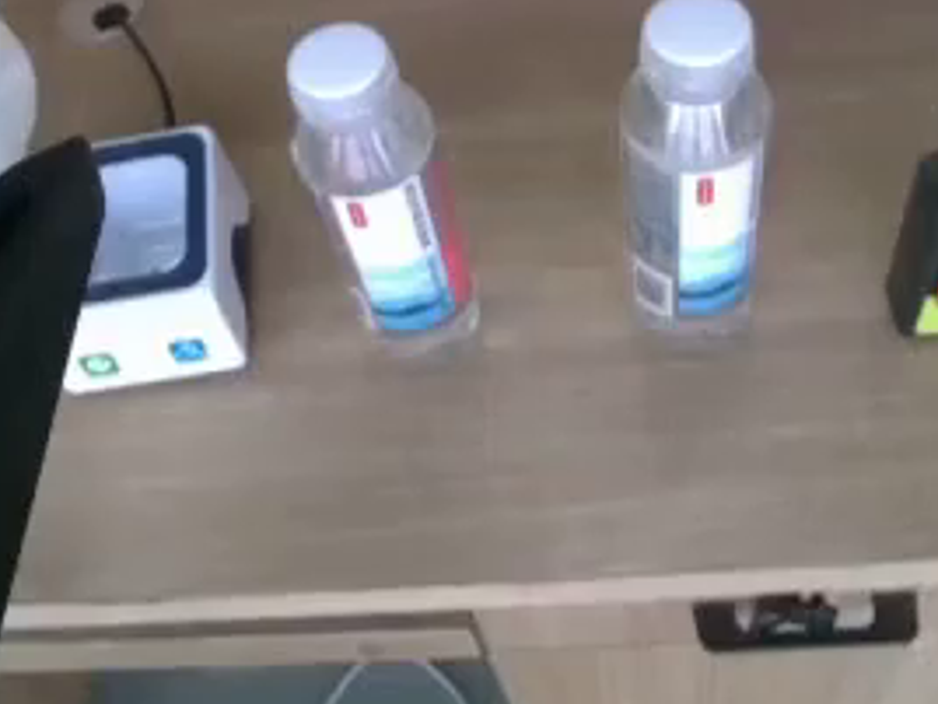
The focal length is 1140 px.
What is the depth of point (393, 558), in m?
0.495
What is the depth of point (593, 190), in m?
0.581
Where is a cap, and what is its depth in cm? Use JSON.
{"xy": [358, 75], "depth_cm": 40.4}
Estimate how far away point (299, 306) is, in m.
0.574
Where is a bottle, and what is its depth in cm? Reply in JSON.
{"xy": [365, 159], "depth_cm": 41.7}
